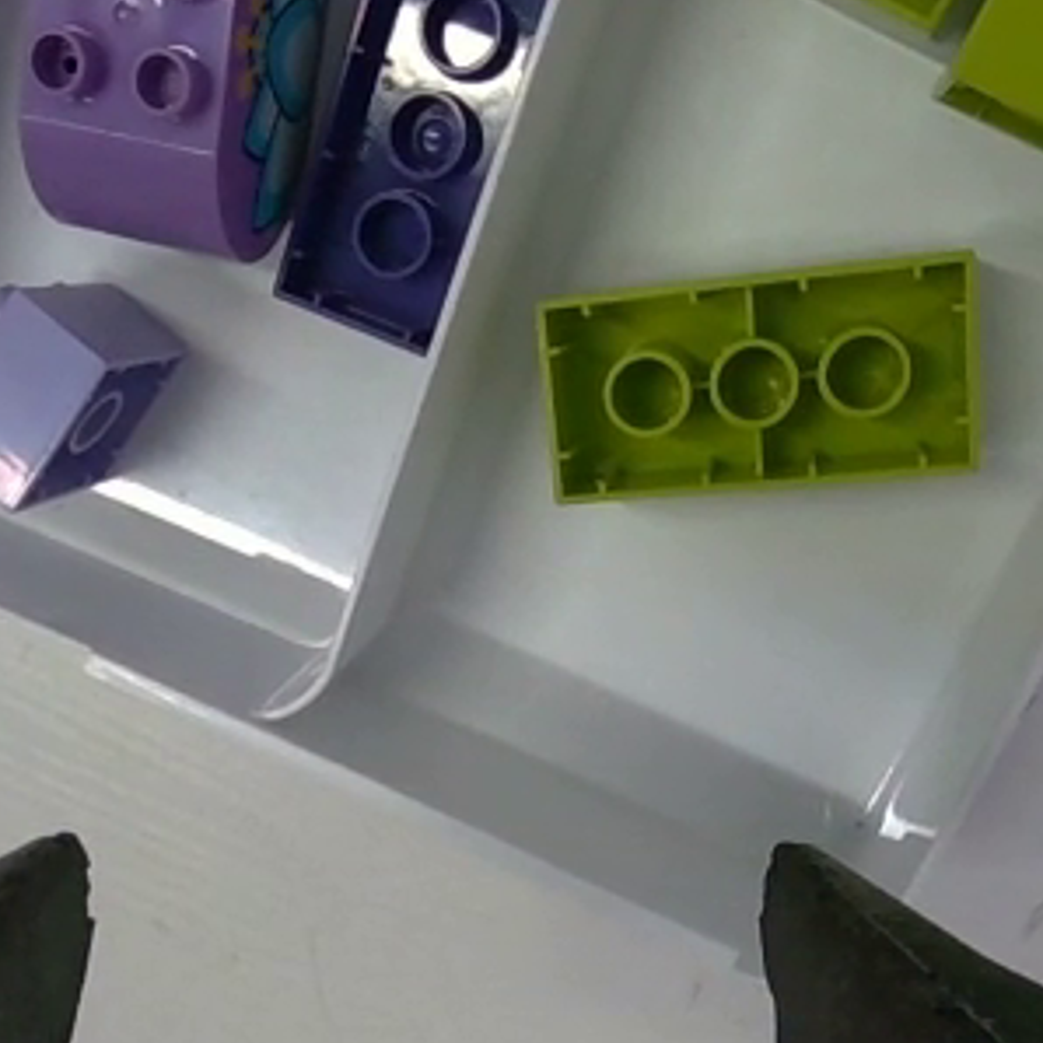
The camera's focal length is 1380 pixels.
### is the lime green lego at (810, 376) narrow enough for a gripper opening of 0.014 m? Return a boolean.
False

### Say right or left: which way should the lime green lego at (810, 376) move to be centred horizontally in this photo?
Left.

